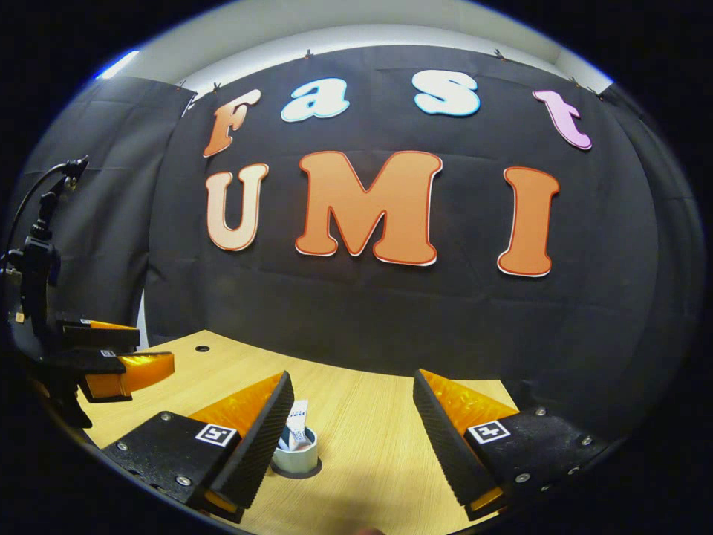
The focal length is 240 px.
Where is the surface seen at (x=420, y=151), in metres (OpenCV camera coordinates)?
(0.152, -0.312, 0.502)

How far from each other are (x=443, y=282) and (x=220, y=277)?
691 millimetres

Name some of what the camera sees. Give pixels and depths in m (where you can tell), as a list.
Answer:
- white toothpaste tube (298,428)
- black cloth wall (391,313): 0.573 m
- dark round coaster (301,475)

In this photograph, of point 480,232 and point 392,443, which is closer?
point 392,443

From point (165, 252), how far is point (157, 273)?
0.116m

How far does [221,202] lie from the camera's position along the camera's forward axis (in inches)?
27.50

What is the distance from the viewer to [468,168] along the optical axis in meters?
0.475

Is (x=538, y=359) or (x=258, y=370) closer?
(x=538, y=359)

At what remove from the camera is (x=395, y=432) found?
1.228 feet

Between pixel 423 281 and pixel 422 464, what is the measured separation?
43.4cm

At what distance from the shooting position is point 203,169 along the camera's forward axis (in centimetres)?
72.9

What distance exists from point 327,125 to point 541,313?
0.775 metres

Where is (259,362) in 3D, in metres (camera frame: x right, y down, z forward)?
(-0.296, 0.323, 0.652)

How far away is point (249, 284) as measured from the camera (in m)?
0.696

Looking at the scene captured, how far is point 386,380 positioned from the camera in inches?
22.89

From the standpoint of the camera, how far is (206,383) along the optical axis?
1.613ft

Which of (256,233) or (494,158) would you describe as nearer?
(494,158)

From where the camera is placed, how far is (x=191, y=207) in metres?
0.745
